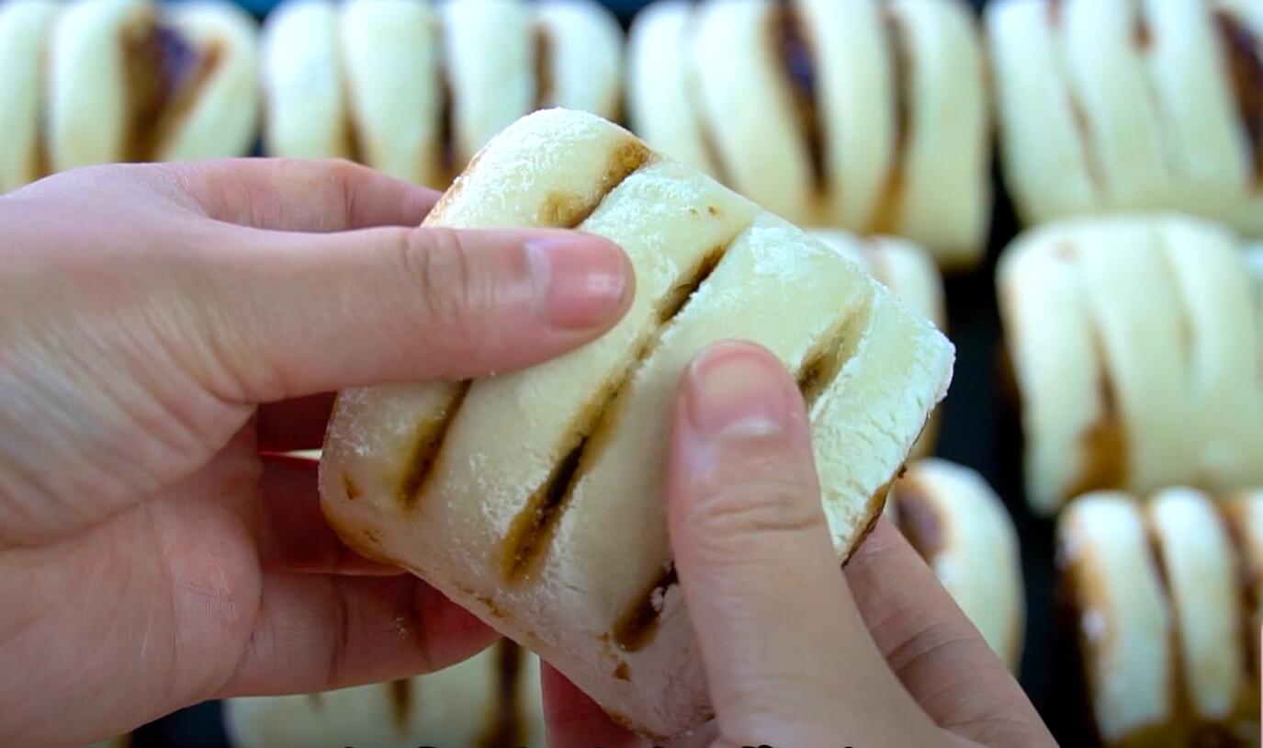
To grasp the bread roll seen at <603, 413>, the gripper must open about 0.077 meters.
